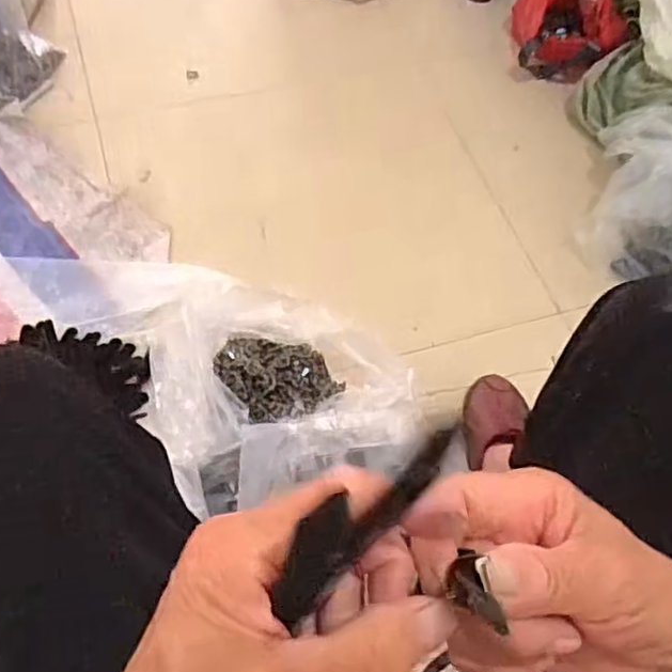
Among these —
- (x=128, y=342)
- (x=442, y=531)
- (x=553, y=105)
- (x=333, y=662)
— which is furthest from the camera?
(x=553, y=105)

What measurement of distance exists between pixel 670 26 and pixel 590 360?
34.38 inches

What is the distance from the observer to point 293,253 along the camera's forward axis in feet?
3.67

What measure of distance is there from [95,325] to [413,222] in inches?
20.12

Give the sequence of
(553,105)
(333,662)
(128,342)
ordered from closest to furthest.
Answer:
(333,662) < (128,342) < (553,105)

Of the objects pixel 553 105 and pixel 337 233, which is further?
pixel 553 105

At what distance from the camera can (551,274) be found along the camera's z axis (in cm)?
108.4

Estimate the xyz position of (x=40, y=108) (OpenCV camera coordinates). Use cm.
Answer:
(-51.7, -39.7, 123.9)

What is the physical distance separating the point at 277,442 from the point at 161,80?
2.839ft

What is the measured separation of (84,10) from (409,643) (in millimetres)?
1511

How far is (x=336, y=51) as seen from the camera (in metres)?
1.38

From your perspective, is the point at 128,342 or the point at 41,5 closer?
the point at 128,342

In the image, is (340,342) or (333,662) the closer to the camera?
(333,662)

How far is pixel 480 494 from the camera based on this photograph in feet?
0.80

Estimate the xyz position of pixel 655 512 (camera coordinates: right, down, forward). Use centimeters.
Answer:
(22.5, 12.4, 47.7)

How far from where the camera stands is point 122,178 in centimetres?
116.3

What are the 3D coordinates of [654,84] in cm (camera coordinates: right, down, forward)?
(54.5, -42.8, 119.3)

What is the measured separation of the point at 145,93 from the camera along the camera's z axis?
130.3 cm

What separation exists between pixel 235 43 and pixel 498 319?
0.78m

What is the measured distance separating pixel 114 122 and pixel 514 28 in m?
0.81

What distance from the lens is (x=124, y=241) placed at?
3.565 feet

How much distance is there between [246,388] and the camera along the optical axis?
0.93 m

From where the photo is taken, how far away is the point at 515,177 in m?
1.20
